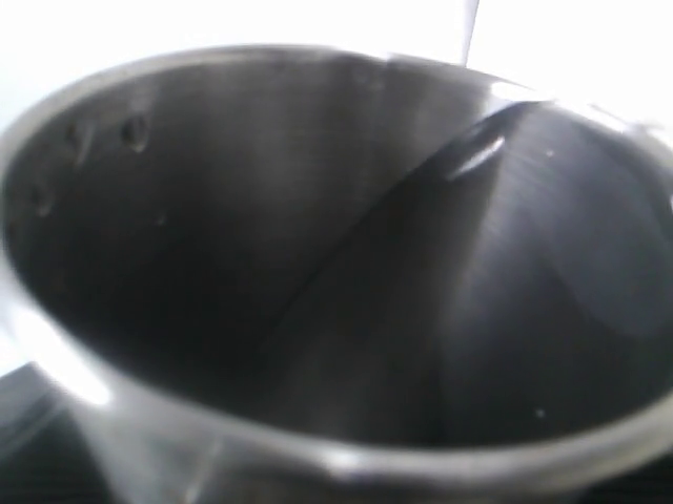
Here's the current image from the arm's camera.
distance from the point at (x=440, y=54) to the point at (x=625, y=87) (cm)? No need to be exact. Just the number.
19

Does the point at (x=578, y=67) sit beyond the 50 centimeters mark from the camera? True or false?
false

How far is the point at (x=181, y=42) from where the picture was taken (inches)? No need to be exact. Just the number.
13

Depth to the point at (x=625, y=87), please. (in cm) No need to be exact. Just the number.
33

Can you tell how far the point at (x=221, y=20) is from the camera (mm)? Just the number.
359

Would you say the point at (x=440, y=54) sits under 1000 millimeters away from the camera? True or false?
true

